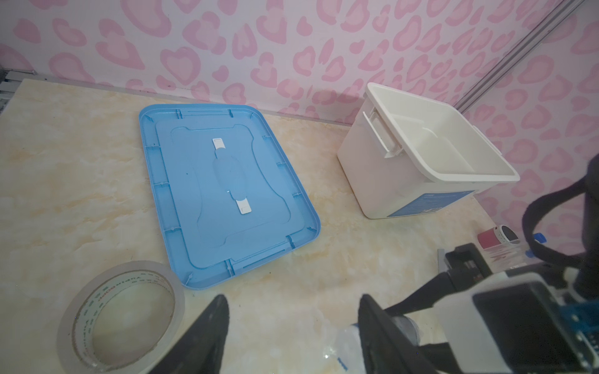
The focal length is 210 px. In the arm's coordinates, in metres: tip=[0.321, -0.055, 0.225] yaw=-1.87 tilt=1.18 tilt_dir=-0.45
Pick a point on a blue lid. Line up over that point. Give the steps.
Blue lid: pixel (238, 214)
Going straight down, the gripper lands at: (225, 347)
Offset right in the image ≈ -0.012 m (measured parallel to the ground, though from here the point appears right of the landing spot)
Offset up in the image ≈ 0.167 m
Image right, in the arm's axes = (cos(yaw), sin(yaw)) = (cos(-1.87), sin(-1.87)) = (-0.295, -0.956)
Image up, in the arm's axes = (-sin(yaw), cos(yaw)) = (0.956, -0.295)
Move = offset right * image right + offset up * image up = -0.012 * (-0.295, -0.956) + 0.167 * (0.956, -0.295) = (0.163, -0.038) m
Target = tip + move = (0.321, -0.055) + (0.163, -0.038) = (0.484, -0.093) m
Distance to move = sqrt(0.163^2 + (-0.038)^2) = 0.167 m
Lined up already (within 0.02 m)? 0.167 >= 0.02, so no
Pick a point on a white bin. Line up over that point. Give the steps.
White bin: pixel (416, 159)
Going straight down, the gripper lands at: (225, 347)
Offset right in the image ≈ 0.224 m
Offset up in the image ≈ 0.213 m
Image right, in the arm's axes = (cos(yaw), sin(yaw)) = (cos(-1.87), sin(-1.87)) = (-0.295, -0.956)
Image up, in the arm's axes = (-sin(yaw), cos(yaw)) = (0.956, -0.295)
Move = offset right * image right + offset up * image up = 0.224 * (-0.295, -0.956) + 0.213 * (0.956, -0.295) = (0.138, -0.277) m
Target = tip + move = (0.321, -0.055) + (0.138, -0.277) = (0.459, -0.332) m
Distance to move = sqrt(0.138^2 + (-0.277)^2) = 0.309 m
Lined up already (within 0.02 m)? 0.309 >= 0.02, so no
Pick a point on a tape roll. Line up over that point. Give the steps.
Tape roll: pixel (78, 357)
Going straight down, the gripper lands at: (225, 347)
Offset right in the image ≈ -0.126 m
Offset up in the image ≈ -0.013 m
Image right, in the arm's axes = (cos(yaw), sin(yaw)) = (cos(-1.87), sin(-1.87)) = (-0.295, -0.956)
Image up, in the arm's axes = (-sin(yaw), cos(yaw)) = (0.956, -0.295)
Move = offset right * image right + offset up * image up = -0.126 * (-0.295, -0.956) + (-0.013) * (0.956, -0.295) = (0.025, 0.124) m
Target = tip + move = (0.321, -0.055) + (0.025, 0.124) = (0.346, 0.069) m
Distance to move = sqrt(0.025^2 + 0.124^2) = 0.126 m
Lined up already (within 0.02 m)? 0.126 >= 0.02, so no
